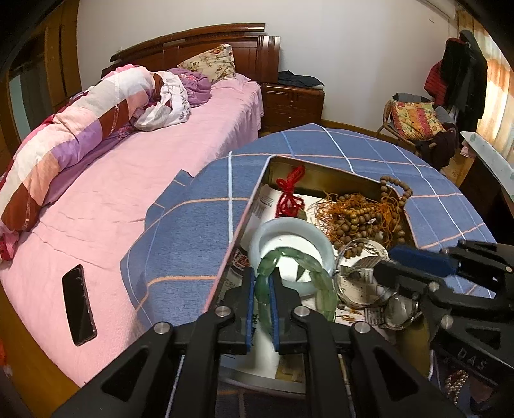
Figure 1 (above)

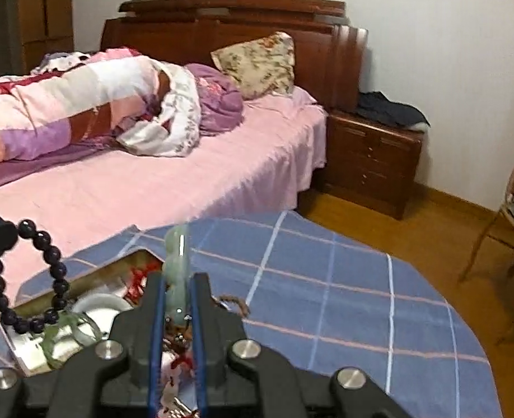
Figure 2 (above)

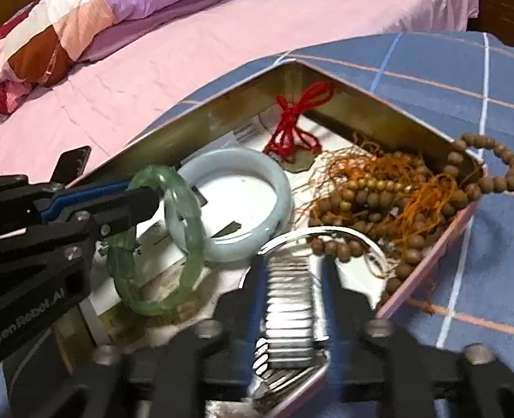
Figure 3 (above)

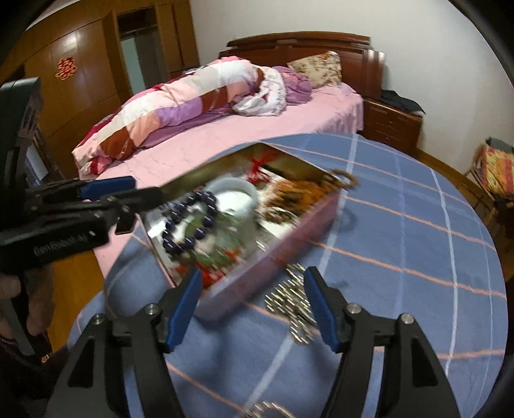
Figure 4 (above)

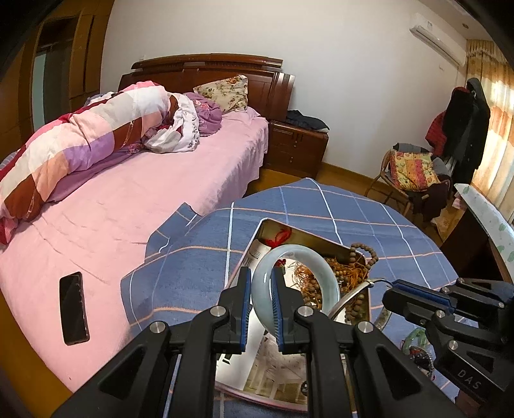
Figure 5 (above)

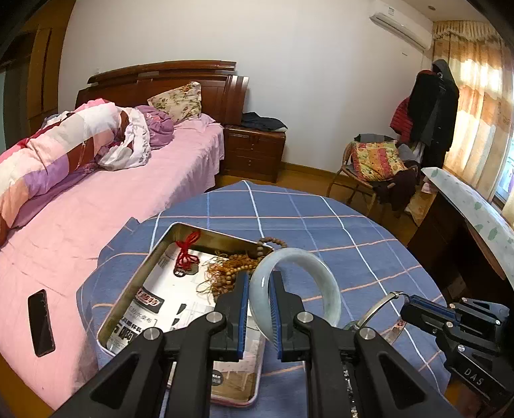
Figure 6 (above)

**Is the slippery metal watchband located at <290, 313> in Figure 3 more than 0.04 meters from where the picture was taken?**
Yes

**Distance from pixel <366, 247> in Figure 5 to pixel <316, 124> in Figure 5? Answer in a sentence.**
Measured in 3D, the distance from pixel <316, 124> in Figure 5 to pixel <366, 247> in Figure 5 is 1.703 meters.

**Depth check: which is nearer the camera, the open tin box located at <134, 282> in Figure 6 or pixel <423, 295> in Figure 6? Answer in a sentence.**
In the depth comparison of the open tin box located at <134, 282> in Figure 6 and pixel <423, 295> in Figure 6, the closer one is the open tin box located at <134, 282> in Figure 6.

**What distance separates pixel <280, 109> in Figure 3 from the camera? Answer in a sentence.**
Pixel <280, 109> in Figure 3 is at a depth of 0.228 meters.

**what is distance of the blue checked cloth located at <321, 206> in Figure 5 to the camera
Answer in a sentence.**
Looking through the camera, the blue checked cloth located at <321, 206> in Figure 5 is about 0.368 meters away.

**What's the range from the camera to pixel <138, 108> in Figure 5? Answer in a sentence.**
The distance from the camera to pixel <138, 108> in Figure 5 is 0.614 meters.

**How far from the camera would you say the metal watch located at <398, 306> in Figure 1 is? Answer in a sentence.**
Seen from the camera, the metal watch located at <398, 306> in Figure 1 lies at a depth of 0.111 meters.

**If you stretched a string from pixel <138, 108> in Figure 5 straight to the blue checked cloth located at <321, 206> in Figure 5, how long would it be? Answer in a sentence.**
Measured point to point, pixel <138, 108> in Figure 5 and the blue checked cloth located at <321, 206> in Figure 5 are 0.805 meters apart.

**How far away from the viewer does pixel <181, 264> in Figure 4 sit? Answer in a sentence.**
Along the camera's viewing axis, pixel <181, 264> in Figure 4 is 0.186 meters out.

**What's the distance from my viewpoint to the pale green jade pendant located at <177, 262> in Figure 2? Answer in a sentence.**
The pale green jade pendant located at <177, 262> in Figure 2 is at a depth of 0.115 meters.

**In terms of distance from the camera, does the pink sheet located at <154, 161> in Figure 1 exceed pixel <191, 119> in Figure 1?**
No

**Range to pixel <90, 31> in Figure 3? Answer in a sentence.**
The z-distance from the camera to pixel <90, 31> in Figure 3 is 0.682 meters.

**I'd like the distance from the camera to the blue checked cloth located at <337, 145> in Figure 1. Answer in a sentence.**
The distance between the lens and the blue checked cloth located at <337, 145> in Figure 1 is 0.309 meters.

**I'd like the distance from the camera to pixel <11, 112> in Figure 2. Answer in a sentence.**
Pixel <11, 112> in Figure 2 lies at roughly 0.811 meters from the camera.

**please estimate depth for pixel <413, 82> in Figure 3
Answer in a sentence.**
The camera sees pixel <413, 82> in Figure 3 at a depth of 0.232 meters.

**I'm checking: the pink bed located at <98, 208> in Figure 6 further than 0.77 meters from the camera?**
No

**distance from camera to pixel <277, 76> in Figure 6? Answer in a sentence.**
Pixel <277, 76> in Figure 6 has a depth from the camera of 1.696 meters.

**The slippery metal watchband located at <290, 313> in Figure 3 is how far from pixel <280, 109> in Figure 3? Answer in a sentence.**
The straight-line distance between pixel <280, 109> in Figure 3 and the slippery metal watchband located at <290, 313> in Figure 3 is 0.164 meters.

